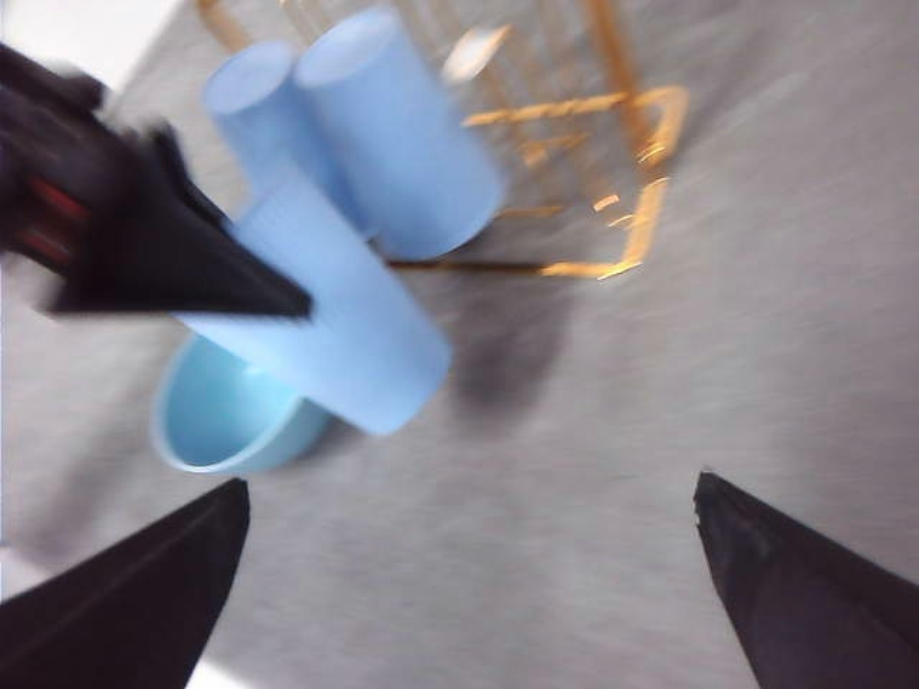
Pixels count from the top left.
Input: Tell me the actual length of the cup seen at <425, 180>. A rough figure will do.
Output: roughly 124 mm
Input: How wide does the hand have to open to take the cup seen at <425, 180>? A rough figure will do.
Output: roughly 66 mm
